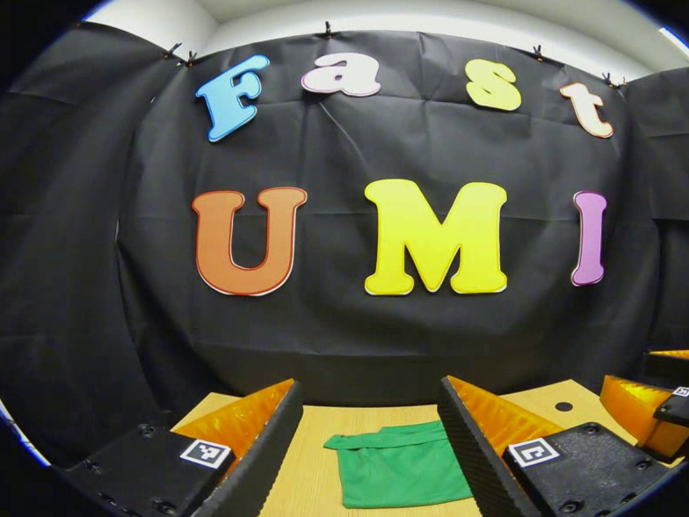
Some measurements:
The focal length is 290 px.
1. From the camera's point of view, which is nearer: the shirt at (401, 474) or the small square black-and-white coded marker at (205, 453)?
the small square black-and-white coded marker
2. Length of the straight line joining the surface at (400, 126) and the small square black-and-white coded marker at (205, 453)?
69.5 cm
3. I want the one farther from the camera, the surface at (545, 438) or the surface at (400, 126).
the surface at (400, 126)
4. Depth estimate for the surface at (249, 308), please.
61.7 cm
